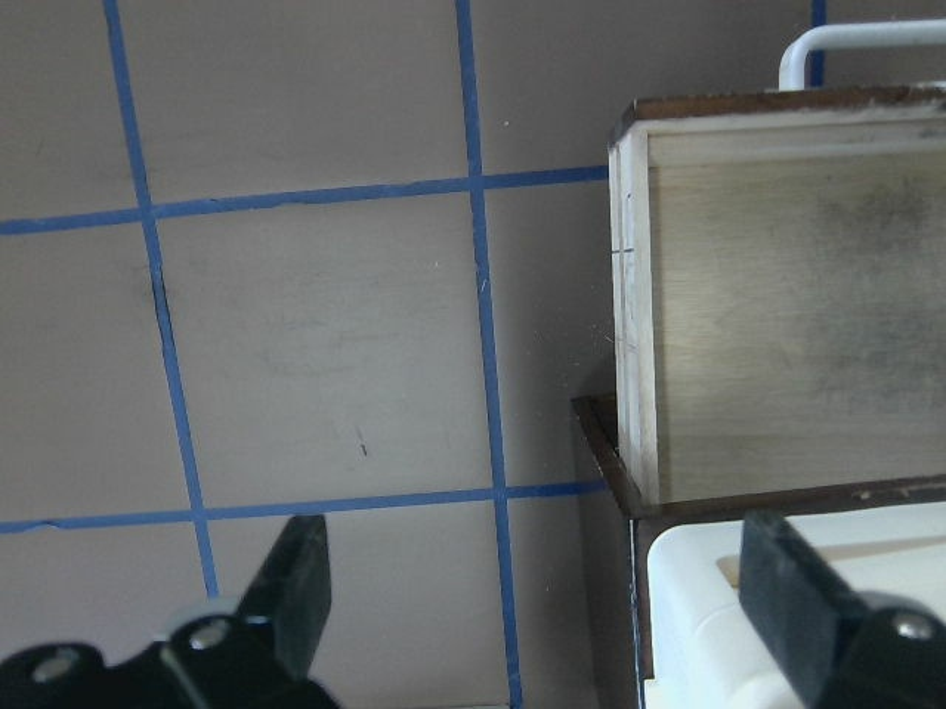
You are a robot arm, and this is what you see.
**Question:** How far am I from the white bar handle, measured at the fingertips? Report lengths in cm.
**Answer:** 33.7

